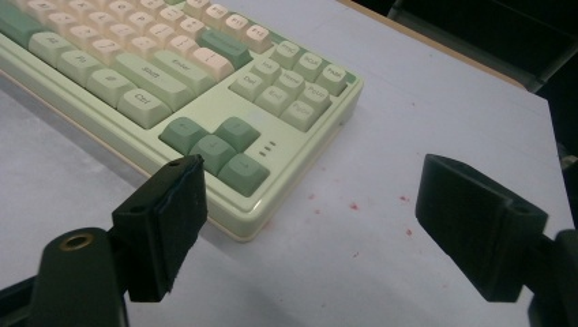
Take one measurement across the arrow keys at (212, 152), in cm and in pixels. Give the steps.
True size ≈ 1.7 cm
Endpoints: (198, 140), (224, 162)
Apparent size = √((224 - 198)² + (162 - 140)²) = 34 px
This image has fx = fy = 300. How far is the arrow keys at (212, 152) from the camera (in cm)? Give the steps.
Depth = focal length × true size / apparent size = 300 × 1.7 / 34 = 15.0 cm
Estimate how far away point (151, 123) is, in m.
0.155
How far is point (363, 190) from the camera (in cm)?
19.5
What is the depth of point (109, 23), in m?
0.193
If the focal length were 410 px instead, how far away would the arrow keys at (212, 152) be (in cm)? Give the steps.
Depth = focal length × true size / apparent size = 410 × 1.7 / 34 = 20.5 cm
